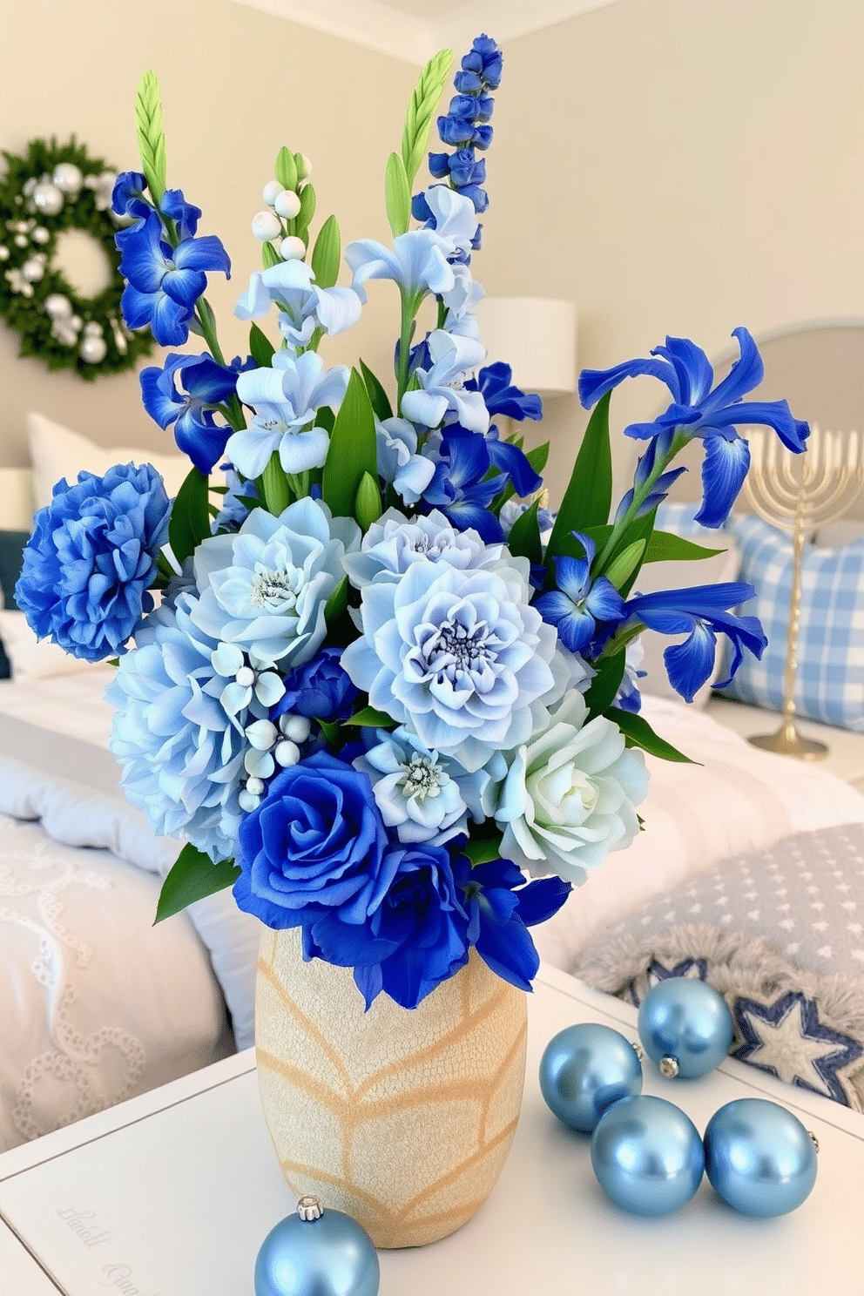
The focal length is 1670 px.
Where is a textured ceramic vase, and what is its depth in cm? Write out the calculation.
Location: (388, 1090)
Edges: (260, 963), (489, 1191)
Size in the image = √((489 - 260)² + (1191 - 963)²) = 323 px
Real size ≈ 19.7 cm
Depth = focal length × real size / size in the image = 1670 × 19.7 / 323 = 101.9 cm
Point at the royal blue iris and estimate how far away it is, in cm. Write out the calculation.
Location: (704, 411)
Edges: (584, 369), (799, 450)
Size in the image = √((799 - 584)² + (450 - 369)²) = 230 px
Real size ≈ 12.6 cm
Depth = focal length × real size / size in the image = 1670 × 12.6 / 230 = 91.5 cm
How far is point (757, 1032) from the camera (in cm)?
131.7
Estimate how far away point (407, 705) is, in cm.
87.9
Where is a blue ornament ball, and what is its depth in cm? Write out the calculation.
Location: (759, 1157)
Edges: (725, 1104), (792, 1210)
Size in the image = √((792 - 725)² + (1210 - 1104)²) = 125 px
Real size ≈ 8.2 cm
Depth = focal length × real size / size in the image = 1670 × 8.2 / 125 = 109.6 cm
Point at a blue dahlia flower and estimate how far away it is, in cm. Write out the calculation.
Location: (178, 733)
Edges: (157, 612), (206, 853)
Size in the image = √((206 - 157)² + (853 - 612)²) = 246 px
Real size ≈ 13.7 cm
Depth = focal length × real size / size in the image = 1670 × 13.7 / 246 = 93.0 cm
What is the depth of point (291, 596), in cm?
91.5
